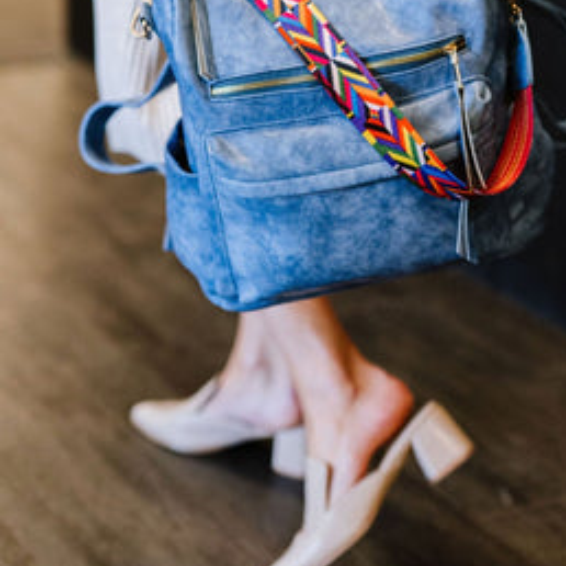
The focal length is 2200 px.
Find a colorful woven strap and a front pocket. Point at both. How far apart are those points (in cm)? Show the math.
Colorful woven strap: at (358, 75), depth ≈ 177.8 cm
Front pocket: at (332, 202), depth ≈ 181.0 cm
Offset across the image ≈ 10.6 cm
Depth offset = 181.0 − 177.8 = 3.2 cm
Straight-line distance = √(offset across the image² + depth offset²) = √(10.6² + 3.2²) = 11.1 cm
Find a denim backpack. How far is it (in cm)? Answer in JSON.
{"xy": [345, 91], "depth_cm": 178.2}
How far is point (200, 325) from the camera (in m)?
2.59
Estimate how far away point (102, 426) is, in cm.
231.7
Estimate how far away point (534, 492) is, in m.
2.20
